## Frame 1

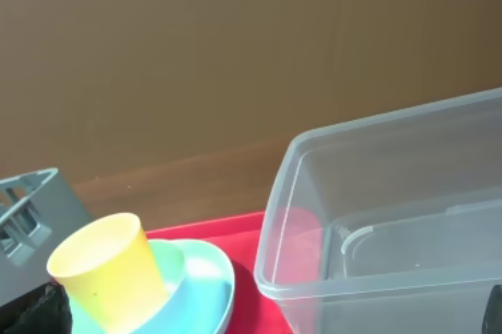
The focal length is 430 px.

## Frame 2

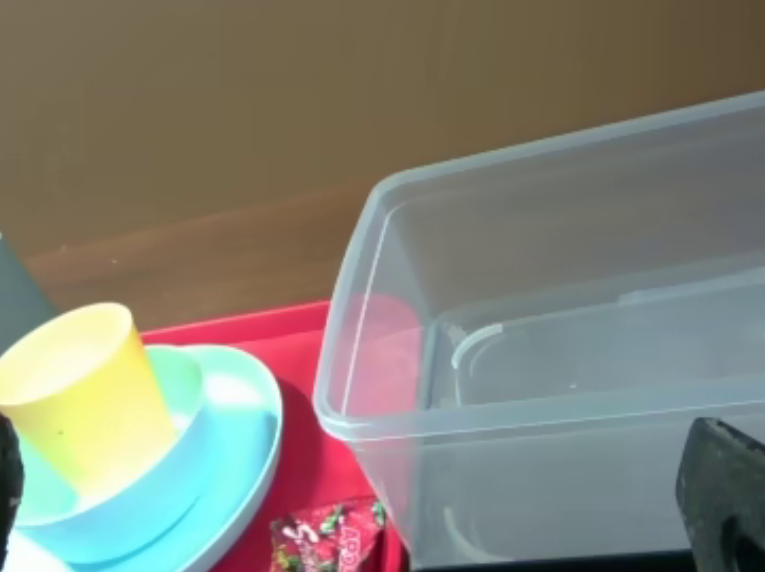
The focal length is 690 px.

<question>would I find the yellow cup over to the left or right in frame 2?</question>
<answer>left</answer>
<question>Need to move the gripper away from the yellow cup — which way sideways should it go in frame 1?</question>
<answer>right</answer>
